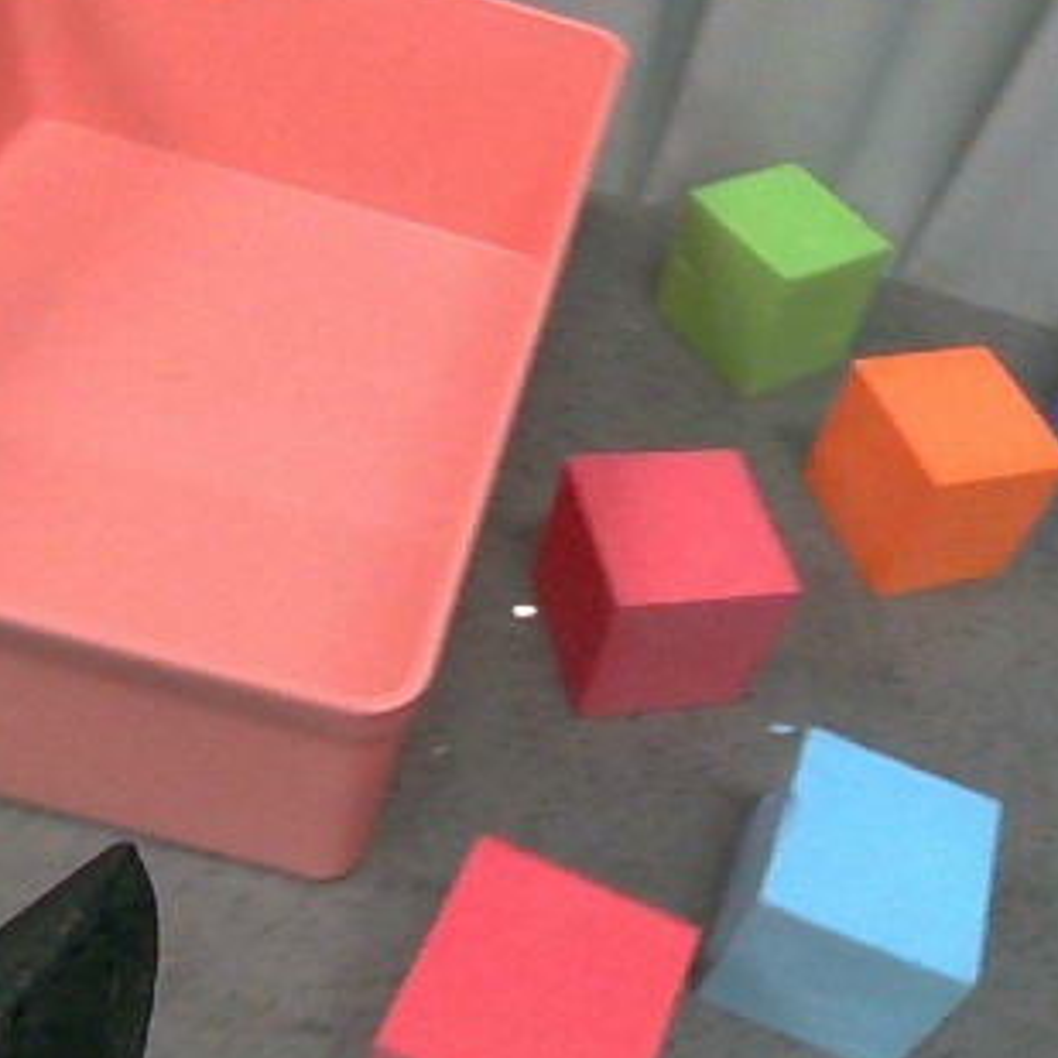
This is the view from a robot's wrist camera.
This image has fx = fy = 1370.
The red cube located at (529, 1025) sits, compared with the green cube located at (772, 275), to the left in the photo.
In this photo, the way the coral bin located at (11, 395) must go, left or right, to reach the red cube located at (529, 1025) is right.
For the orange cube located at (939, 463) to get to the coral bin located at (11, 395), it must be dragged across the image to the left.
